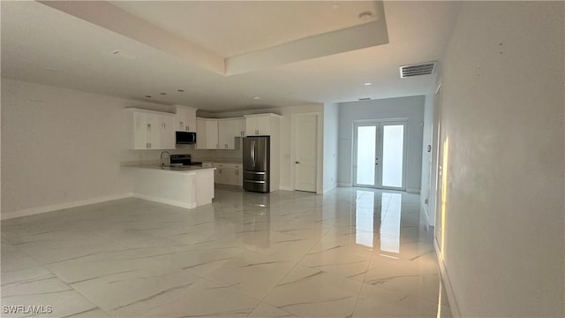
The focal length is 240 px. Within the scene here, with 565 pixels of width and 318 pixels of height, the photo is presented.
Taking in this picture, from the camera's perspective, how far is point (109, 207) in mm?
5504

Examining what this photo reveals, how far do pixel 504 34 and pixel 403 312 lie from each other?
2115mm

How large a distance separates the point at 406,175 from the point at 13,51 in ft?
29.1

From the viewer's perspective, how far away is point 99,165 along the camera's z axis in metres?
5.86

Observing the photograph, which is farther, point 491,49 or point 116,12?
point 116,12

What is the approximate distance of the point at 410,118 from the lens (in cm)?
754

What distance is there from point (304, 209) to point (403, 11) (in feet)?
13.4

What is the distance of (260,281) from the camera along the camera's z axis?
8.33ft

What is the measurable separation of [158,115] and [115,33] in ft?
14.4

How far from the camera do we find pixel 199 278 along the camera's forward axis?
8.49 feet

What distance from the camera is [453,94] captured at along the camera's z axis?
8.21 feet

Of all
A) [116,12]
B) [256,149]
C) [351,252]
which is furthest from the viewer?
[256,149]

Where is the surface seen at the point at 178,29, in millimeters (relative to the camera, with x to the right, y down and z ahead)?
(-1304, -1626, 3043)

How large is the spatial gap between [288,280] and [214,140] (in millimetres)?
6707

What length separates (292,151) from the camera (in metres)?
7.67

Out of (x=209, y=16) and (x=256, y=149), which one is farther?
(x=256, y=149)

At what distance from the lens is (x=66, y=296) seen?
2266 mm

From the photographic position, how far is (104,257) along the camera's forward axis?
306 cm

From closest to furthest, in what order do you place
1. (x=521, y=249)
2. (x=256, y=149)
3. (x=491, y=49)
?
1. (x=521, y=249)
2. (x=491, y=49)
3. (x=256, y=149)

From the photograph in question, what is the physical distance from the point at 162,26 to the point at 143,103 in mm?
4458

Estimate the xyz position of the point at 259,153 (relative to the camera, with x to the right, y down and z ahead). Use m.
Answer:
(-0.70, -0.17, 7.23)

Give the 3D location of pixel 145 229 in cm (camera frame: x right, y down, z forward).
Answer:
(-233, 119, 410)

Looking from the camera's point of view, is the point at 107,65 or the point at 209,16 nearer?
the point at 209,16
